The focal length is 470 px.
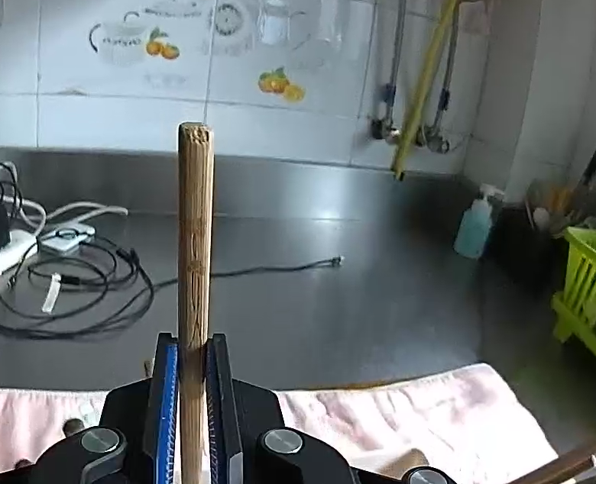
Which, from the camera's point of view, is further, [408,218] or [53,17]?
[408,218]

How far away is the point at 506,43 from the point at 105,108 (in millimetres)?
897

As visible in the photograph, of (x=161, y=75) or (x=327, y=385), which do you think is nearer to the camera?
(x=327, y=385)

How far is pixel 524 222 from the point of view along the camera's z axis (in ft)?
3.214

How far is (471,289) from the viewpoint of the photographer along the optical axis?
88.0cm

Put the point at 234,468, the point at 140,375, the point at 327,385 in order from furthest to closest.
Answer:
the point at 327,385 → the point at 140,375 → the point at 234,468

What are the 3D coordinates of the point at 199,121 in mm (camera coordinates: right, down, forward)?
(-190, -238, 894)

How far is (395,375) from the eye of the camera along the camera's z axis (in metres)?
0.602

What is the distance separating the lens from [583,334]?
27.43 inches

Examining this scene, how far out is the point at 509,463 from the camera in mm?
462

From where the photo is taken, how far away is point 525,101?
0.933 m

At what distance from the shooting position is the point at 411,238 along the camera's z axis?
104.9cm

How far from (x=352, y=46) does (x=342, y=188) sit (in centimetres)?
31.0

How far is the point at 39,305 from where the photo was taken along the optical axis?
1.859 feet

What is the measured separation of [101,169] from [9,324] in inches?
16.46

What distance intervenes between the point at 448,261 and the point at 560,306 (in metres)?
0.282

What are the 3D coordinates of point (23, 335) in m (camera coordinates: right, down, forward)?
(-0.338, 0.122, 0.510)

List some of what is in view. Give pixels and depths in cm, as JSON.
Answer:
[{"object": "blue soap bottle", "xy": [476, 220], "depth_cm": 99.3}, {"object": "long wooden chopstick", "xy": [193, 231], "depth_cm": 10.0}]
